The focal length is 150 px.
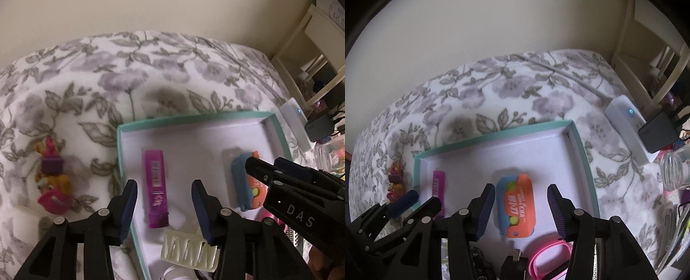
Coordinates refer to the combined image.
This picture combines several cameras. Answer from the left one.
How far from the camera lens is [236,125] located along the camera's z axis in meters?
0.203

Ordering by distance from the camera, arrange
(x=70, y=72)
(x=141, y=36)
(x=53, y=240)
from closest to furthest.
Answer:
(x=53, y=240), (x=70, y=72), (x=141, y=36)

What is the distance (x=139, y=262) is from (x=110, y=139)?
13.3 cm

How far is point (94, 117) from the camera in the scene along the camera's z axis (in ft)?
0.548

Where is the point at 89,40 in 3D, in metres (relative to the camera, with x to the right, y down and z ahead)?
(-0.162, -0.204, 0.222)

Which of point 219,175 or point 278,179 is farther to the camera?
point 219,175

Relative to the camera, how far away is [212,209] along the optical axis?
0.081 meters

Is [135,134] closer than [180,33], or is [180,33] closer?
[135,134]

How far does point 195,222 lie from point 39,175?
17.5cm

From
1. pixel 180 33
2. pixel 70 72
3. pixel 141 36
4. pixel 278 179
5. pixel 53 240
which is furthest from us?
pixel 180 33

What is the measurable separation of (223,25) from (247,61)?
0.112 meters

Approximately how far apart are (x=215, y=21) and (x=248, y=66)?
139 millimetres

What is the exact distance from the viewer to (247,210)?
0.528ft

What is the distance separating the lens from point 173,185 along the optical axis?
6.15 inches

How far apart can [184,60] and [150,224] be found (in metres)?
0.250

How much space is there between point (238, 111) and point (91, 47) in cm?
28.0

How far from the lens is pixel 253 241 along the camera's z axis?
0.061 m

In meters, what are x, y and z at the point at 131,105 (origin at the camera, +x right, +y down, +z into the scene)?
(-0.052, -0.044, 0.183)

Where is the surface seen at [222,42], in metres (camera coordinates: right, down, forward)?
(0.126, -0.242, 0.305)

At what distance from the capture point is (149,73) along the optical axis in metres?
0.210

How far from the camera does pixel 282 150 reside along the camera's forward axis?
0.630 ft

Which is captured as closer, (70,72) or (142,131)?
(142,131)

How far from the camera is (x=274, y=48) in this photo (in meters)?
0.358
